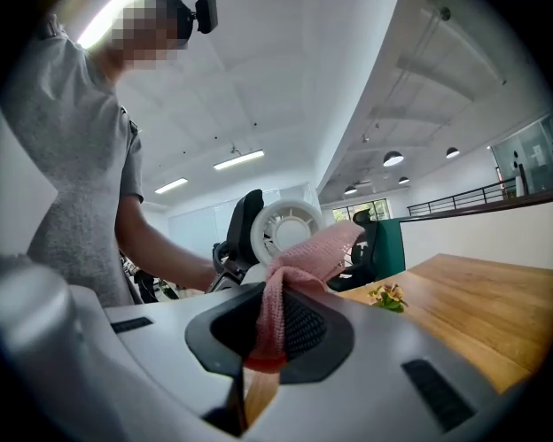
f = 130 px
Input: The spot at pixel (236, 96) — depth? Tell me briefly.
Output: Approximately 1.98 metres.
Input: Looking at this photo, what's the depth of the spot at pixel (229, 181)? Tell me briefly.
Output: Around 4.19 metres.
Input: Tell me the distance between the camera and the spot at pixel (188, 218). Tell me briefly.
Output: About 4.13 metres.
Input: Which has the larger depth value, the spot at pixel (290, 169) or the spot at pixel (378, 249)? Answer in a sentence.
Output: The spot at pixel (290, 169) is deeper.
Input: Checking: how far is the spot at pixel (222, 172) from my camera right now? Tell me briefly.
Output: Somewhere near 4.11 metres.
